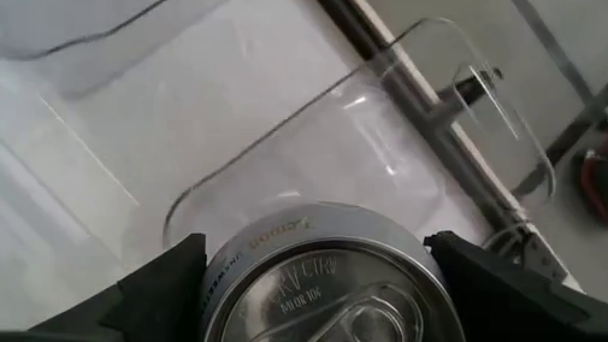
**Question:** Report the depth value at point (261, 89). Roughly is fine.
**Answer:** Estimated at 14 in.

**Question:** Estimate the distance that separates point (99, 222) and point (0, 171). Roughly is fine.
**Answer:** Estimated: 3 in.

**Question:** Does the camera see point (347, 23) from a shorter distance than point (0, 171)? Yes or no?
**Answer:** no

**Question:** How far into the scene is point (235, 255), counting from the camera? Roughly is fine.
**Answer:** I'd say 3 in.

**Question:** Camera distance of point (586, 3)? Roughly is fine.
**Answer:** Maybe 71 in.

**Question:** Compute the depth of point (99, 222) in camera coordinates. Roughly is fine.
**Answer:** Close to 12 in.

